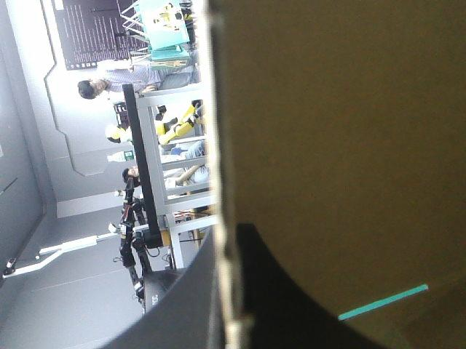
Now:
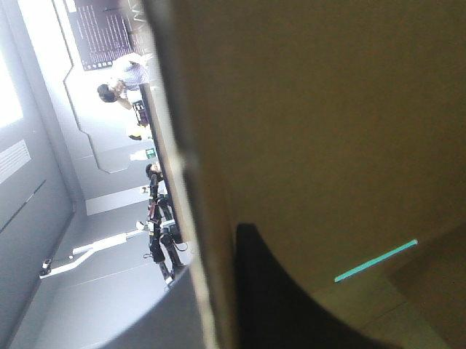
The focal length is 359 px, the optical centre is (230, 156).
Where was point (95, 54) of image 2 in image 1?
[79, 54]
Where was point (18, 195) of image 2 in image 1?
out of view
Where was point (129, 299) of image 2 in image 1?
[95, 306]
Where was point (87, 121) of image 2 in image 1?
[65, 120]
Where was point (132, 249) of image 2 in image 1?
[101, 254]
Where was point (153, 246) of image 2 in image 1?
[124, 250]
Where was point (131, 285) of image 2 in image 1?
[98, 291]
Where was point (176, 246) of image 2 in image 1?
[148, 251]
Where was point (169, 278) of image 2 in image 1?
[137, 284]
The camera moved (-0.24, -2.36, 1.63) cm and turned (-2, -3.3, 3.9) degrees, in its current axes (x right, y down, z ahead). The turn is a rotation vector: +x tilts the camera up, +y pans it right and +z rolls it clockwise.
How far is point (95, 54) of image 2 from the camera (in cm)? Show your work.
In image 1: (79, 54)
Lens distortion: small
Without the rotation = (79, 54) rotated by (2, 3.3, -3.9) degrees = (95, 53)
Disparity in y = 53 − 54 = -1 px, too small to triangulate
Depth ≈ 513.9 cm
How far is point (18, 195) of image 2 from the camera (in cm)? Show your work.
In image 1: out of view, so can't triangulate
Depth ≈ 388.4 cm
